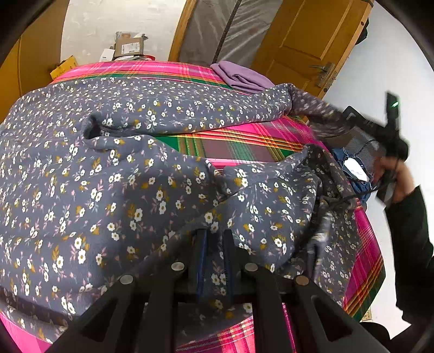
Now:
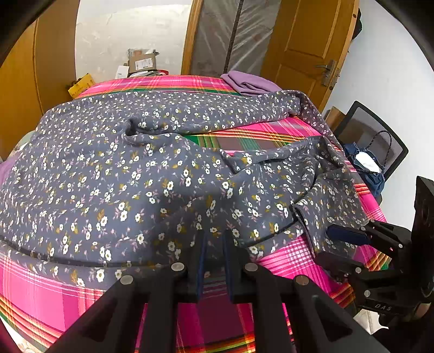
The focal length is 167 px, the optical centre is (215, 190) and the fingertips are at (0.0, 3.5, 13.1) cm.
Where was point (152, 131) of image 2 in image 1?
[120, 130]
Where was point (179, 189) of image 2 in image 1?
[150, 220]
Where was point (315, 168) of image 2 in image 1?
[317, 188]
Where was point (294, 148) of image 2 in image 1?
[296, 162]
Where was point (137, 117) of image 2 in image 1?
[101, 112]
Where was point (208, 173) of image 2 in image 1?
[189, 193]
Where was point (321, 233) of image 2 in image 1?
[319, 268]
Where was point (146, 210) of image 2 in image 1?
[109, 249]
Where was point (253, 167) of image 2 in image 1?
[248, 190]
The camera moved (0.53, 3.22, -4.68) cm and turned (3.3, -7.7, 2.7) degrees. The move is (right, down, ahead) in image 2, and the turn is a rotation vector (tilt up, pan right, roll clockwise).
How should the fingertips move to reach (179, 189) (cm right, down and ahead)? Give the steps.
In image 1: (150, 220)
Lens distortion: small
With the camera's turn undone = (150, 220) rotated by (-3.3, 7.7, -2.7) degrees = (176, 231)
Disparity in y = 231 - 189 = 42 px
Pixels from centre = 231 - 190 = 41 px
Depth = (focal length × move down - pixels from centre × move ahead) / disparity = (167 × 3.22 - 41 × (-4.68)) / 42 = (537.74 - (-191.88)) / 42 = 729.62 / 42 = 17.4 cm
Right of the camera = (x - centre x) × depth / focal length = (179 - 215) × 17.4 / 167 = -3.8 cm
Down from the camera = (y - centre y) × depth / focal length = (189 - 190) × 17.4 / 167 = -0.1 cm
From the fingertips = (right, down, depth) - fingertips = (-3.8, -0.1, 17.4) - (0.0, 3.5, 13.1) = (-3.8, -3.6, 4.3) cm
Would the fingertips close on that exact spot? no
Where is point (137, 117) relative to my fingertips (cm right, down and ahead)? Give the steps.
In image 1: (101, 112)
Lens distortion: too large to triangulate
Depth ≈ 18.5 cm
Right of the camera ≈ -10.2 cm
Down from the camera ≈ -9.6 cm
From the fingertips = (right, down, depth) - fingertips = (-10.2, -9.6, 18.5) - (0.0, 3.5, 13.1) = (-10.2, -13.1, 5.4) cm
Would the fingertips close on that exact spot? no
